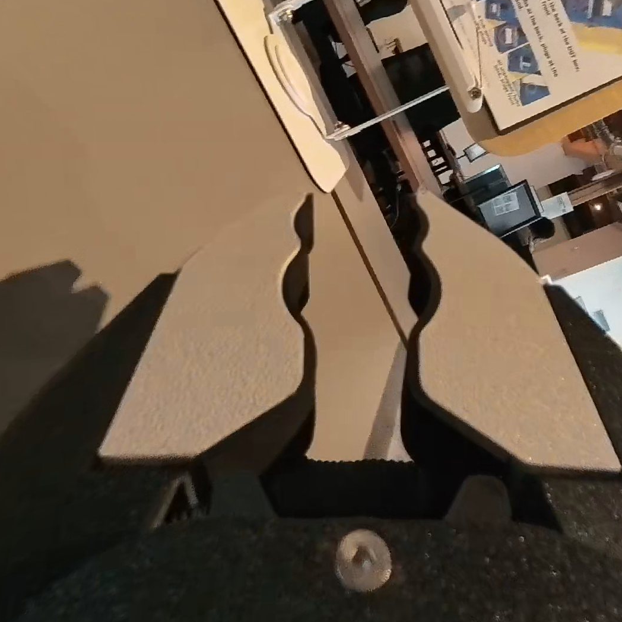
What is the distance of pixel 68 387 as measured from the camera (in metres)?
0.079

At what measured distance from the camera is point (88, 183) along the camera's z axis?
18.5cm

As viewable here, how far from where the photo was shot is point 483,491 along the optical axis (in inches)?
2.49

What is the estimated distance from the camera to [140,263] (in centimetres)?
19.7

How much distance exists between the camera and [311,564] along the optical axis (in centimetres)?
5.6

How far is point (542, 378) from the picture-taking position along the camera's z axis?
0.247 ft

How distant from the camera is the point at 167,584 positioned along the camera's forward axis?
55mm

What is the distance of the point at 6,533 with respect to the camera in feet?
0.210

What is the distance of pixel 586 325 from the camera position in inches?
3.27
